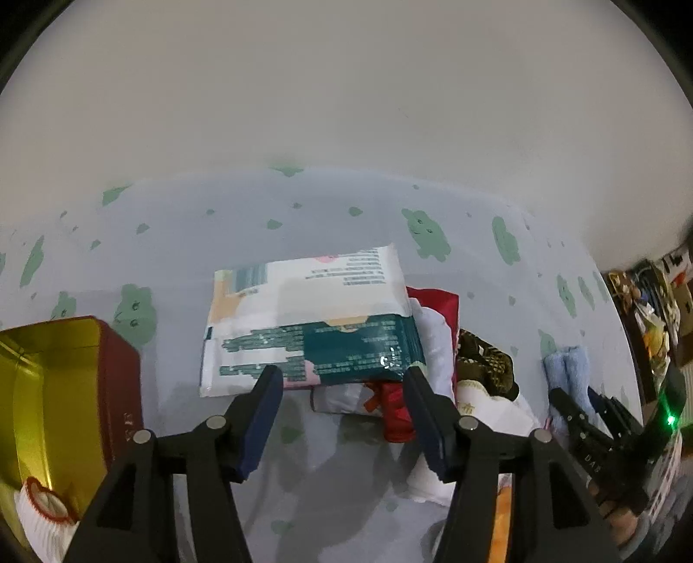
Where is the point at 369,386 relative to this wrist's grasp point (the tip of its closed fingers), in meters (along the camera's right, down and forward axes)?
(0.017, 0.018, 0.022)

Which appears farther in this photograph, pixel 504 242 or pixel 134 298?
pixel 504 242

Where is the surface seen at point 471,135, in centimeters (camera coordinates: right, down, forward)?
(15.3, -19.1, 24.2)

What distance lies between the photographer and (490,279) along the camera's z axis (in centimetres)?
24.2

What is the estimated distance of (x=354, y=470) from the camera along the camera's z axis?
0.140m

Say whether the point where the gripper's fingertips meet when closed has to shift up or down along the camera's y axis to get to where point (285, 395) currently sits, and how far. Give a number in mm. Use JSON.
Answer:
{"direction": "down", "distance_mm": 26}

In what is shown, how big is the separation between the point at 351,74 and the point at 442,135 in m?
0.124

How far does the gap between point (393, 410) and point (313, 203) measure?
191 millimetres

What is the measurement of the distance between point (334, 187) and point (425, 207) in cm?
10.1

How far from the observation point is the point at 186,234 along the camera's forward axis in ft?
0.649

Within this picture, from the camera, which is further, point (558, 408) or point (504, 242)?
point (504, 242)

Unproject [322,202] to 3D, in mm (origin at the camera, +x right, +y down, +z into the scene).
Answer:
(-19, -92, 242)

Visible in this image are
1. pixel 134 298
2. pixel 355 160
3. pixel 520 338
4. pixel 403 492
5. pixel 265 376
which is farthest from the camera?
pixel 355 160

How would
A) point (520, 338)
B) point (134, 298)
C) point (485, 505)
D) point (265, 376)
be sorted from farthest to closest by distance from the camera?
point (520, 338)
point (134, 298)
point (265, 376)
point (485, 505)

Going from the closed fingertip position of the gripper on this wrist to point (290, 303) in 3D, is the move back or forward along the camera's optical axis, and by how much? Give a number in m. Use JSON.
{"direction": "forward", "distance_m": 0.036}

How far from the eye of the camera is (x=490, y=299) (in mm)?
230

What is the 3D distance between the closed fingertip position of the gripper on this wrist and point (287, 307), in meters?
0.057

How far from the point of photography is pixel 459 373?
157mm

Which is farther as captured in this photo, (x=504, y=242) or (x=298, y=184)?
(x=504, y=242)

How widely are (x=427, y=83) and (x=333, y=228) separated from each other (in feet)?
0.602

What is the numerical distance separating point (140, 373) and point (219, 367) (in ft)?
0.197

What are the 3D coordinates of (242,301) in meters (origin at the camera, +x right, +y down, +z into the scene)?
(-0.068, 0.002, 0.174)

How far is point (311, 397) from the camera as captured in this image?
0.522ft

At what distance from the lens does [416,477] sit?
12.5 cm

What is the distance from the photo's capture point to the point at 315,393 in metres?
0.157

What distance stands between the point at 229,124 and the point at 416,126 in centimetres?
19.6

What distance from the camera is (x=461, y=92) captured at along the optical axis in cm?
19.6
